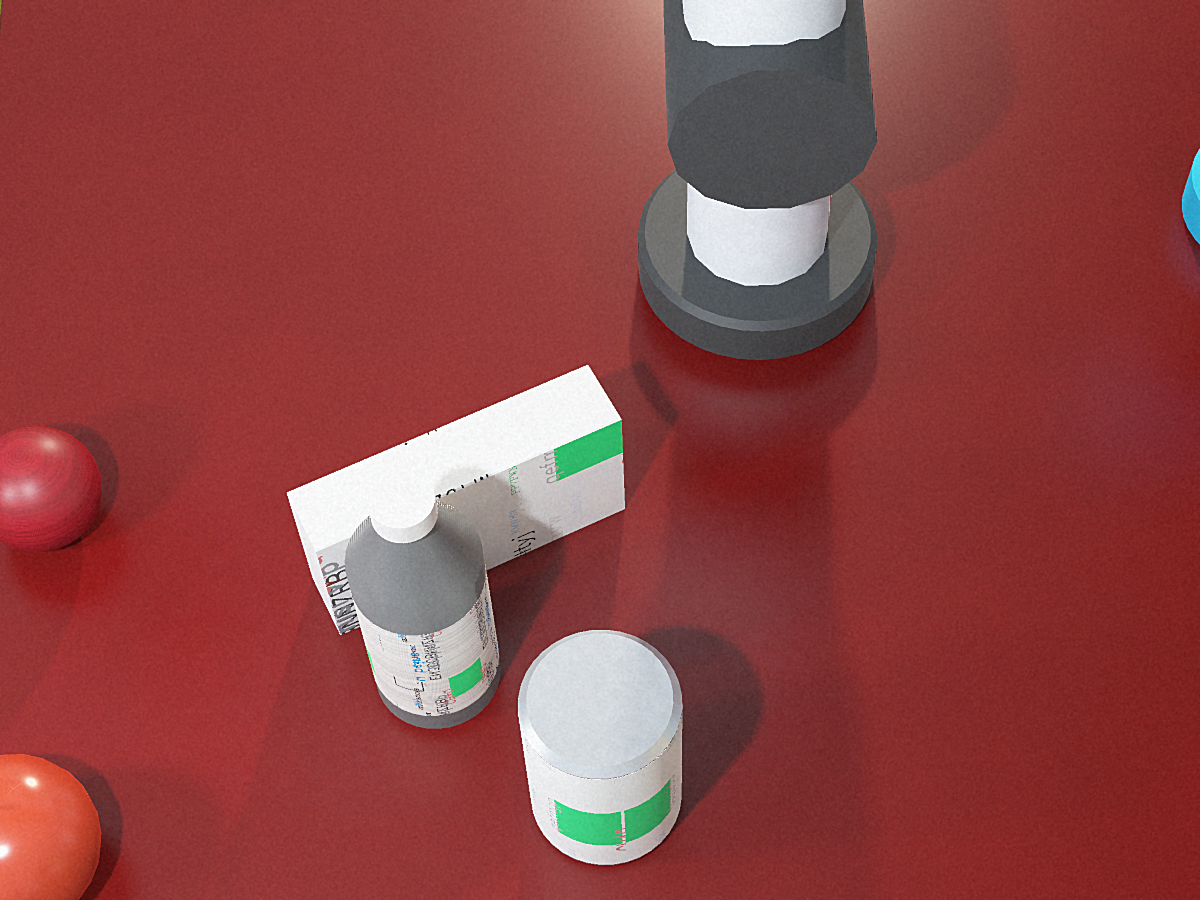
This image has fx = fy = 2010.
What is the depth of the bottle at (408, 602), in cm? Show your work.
Actual span ≈ 6.2 cm
Endpoints: (358, 616), (487, 582)
Apparent span = √((487 - 358)² + (616 - 582)²) = 133 px
Distance from the camera = focal length × actual span / apparent span = 2010 × 6.2 / 133 = 93.7 cm
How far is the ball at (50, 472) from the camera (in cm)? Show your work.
Actual span ≈ 6.4 cm
Endpoints: (50, 550), (51, 428)
Apparent span = √((51 - 50)² + (550 - 428)²) = 122 px
Distance from the camera = focal length × actual span / apparent span = 2010 × 6.4 / 122 = 105.4 cm
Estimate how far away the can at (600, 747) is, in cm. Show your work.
Actual span ≈ 7.1 cm
Endpoints: (523, 747), (681, 747)
Apparent span = 681 - 523 = 158 px
Distance from the camera = focal length × actual span / apparent span = 2010 × 7.1 / 158 = 90.3 cm
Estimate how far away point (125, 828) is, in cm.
98.9
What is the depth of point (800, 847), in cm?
97.3
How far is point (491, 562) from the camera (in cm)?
105.8
